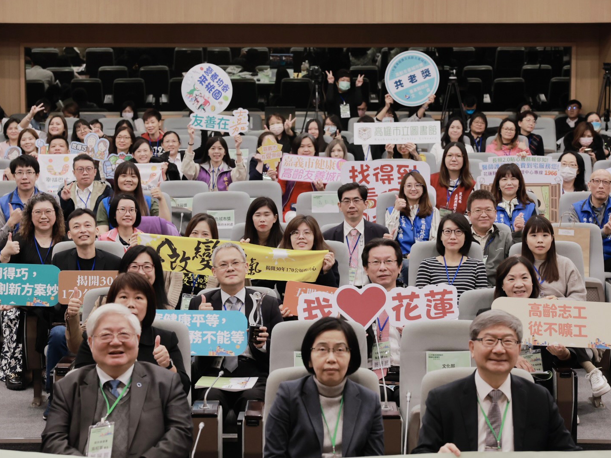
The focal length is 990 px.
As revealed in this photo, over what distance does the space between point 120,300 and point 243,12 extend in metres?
8.13

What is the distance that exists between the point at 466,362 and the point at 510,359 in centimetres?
88

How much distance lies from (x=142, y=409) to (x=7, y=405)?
2.19 meters

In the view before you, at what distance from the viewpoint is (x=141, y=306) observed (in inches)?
159

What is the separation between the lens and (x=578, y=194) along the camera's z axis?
716 cm

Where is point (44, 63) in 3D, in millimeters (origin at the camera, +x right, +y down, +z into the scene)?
(-3205, -2029, 12124)

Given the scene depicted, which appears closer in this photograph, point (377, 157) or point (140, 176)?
point (140, 176)

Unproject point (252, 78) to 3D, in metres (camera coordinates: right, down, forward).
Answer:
(-0.65, -1.86, 12.22)

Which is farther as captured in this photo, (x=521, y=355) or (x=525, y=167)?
(x=525, y=167)

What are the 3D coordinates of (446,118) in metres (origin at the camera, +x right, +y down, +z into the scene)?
(1.62, -1.27, 11.46)

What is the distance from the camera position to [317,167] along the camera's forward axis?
7.72 metres

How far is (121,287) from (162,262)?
1364 mm

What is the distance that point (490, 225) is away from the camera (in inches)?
236

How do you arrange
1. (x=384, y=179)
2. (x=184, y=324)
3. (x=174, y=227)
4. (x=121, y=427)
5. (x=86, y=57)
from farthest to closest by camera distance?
(x=86, y=57), (x=384, y=179), (x=174, y=227), (x=184, y=324), (x=121, y=427)

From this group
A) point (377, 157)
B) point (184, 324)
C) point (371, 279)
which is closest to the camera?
point (184, 324)

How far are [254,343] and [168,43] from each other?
8.02 metres

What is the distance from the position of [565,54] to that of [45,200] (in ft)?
27.3

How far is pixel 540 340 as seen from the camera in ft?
14.1

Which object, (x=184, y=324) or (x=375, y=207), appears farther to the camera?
(x=375, y=207)

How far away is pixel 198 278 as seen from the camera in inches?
223

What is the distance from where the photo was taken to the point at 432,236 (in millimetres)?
6433

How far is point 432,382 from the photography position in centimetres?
367

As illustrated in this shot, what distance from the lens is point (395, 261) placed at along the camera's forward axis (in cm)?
500
